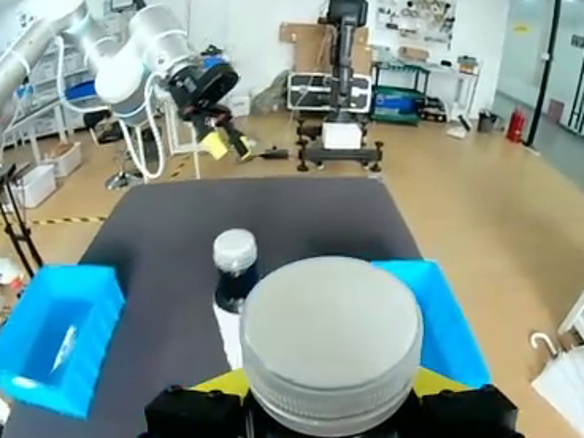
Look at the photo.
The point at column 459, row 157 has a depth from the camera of 3.0 metres.
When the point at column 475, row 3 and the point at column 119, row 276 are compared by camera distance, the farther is the point at column 475, row 3.
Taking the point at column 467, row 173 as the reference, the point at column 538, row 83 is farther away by 0.5 metres.
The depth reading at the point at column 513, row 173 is 2.8 metres.
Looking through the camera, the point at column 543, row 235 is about 1.9 metres away.
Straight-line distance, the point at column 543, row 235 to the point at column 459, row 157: 1.3 metres.
